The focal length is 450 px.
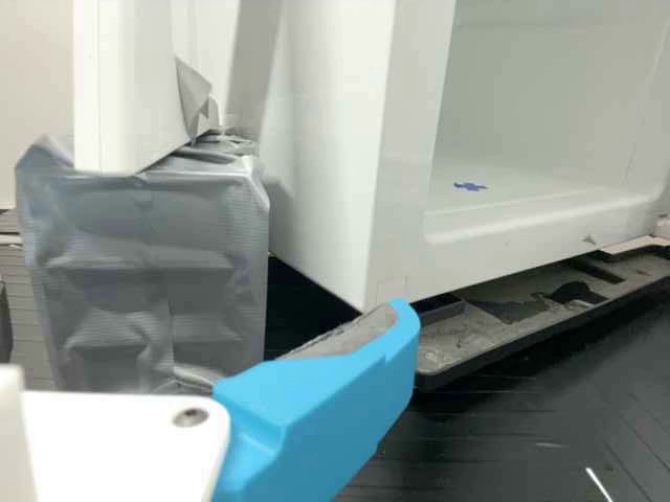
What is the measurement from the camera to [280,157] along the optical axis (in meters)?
0.245

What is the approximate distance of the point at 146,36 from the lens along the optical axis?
17.2cm

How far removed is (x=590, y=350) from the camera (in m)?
0.294

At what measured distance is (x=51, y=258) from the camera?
0.620 feet

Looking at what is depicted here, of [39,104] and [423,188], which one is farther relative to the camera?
[39,104]

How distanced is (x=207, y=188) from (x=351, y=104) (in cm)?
6.8

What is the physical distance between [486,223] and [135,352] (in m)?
0.196

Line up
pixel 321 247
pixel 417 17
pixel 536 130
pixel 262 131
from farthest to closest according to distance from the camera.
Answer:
pixel 536 130, pixel 262 131, pixel 321 247, pixel 417 17

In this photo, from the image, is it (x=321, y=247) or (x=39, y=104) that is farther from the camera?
(x=39, y=104)

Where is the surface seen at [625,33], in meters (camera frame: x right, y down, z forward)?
(0.227, -0.172, 0.366)

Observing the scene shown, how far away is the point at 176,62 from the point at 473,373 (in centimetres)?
22.6

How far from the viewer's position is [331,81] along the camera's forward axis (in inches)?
7.76

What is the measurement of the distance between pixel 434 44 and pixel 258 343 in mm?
151

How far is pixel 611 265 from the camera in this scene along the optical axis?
14.34 inches

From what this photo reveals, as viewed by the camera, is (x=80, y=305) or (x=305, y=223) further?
(x=305, y=223)

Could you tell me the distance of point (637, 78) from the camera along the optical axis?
0.363m

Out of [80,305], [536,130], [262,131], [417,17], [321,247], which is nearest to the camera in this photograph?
[417,17]

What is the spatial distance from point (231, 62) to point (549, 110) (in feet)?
0.959

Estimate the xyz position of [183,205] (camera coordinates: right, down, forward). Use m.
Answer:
(-0.062, -0.018, 0.184)

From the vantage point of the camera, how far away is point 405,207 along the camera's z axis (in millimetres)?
206

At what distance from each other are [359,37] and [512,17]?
331mm

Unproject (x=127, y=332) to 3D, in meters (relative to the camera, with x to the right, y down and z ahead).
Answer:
(-0.095, 0.037, 0.206)

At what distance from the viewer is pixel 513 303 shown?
0.298m
